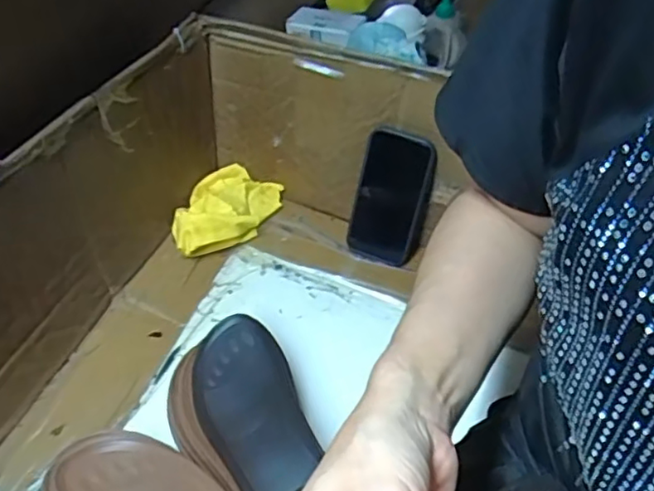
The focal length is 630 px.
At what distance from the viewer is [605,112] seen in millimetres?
262

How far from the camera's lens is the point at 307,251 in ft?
2.631

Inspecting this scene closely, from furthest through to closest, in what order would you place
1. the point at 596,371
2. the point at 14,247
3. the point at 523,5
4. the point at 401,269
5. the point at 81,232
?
1. the point at 401,269
2. the point at 81,232
3. the point at 14,247
4. the point at 523,5
5. the point at 596,371

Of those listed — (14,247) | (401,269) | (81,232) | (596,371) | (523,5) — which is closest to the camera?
(596,371)

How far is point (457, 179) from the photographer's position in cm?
73.1

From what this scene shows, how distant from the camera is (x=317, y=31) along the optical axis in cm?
94.6

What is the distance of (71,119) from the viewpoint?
59.2cm

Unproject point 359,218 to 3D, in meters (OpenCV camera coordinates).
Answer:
(0.040, -0.033, 0.773)

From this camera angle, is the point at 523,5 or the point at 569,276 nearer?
the point at 569,276

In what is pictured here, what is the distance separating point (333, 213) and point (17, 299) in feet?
1.269

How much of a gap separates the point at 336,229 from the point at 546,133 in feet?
1.694

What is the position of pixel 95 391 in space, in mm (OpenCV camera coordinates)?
(-246, 155, 666)

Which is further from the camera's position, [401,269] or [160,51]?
[401,269]

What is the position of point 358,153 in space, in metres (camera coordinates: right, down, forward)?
(0.038, -0.111, 0.753)

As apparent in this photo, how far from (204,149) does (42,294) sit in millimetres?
279

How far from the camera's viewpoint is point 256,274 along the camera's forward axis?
78.1 centimetres

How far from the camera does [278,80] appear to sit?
0.732 m

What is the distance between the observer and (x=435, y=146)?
707mm

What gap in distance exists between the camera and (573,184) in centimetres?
27.7

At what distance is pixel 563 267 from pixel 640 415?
68 millimetres

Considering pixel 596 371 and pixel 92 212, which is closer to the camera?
pixel 596 371

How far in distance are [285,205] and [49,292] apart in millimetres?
316

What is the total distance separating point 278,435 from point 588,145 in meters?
0.407
